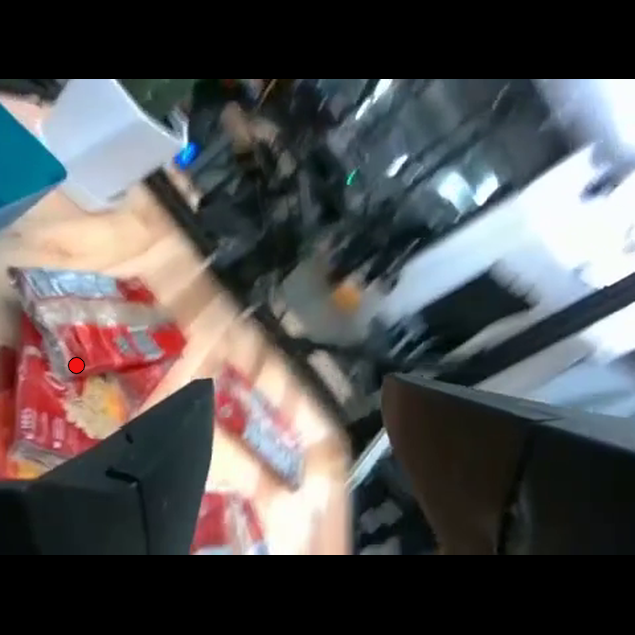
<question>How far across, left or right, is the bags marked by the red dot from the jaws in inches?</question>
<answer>5.9 in to the left</answer>
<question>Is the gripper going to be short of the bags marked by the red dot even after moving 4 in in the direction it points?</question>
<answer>Yes</answer>
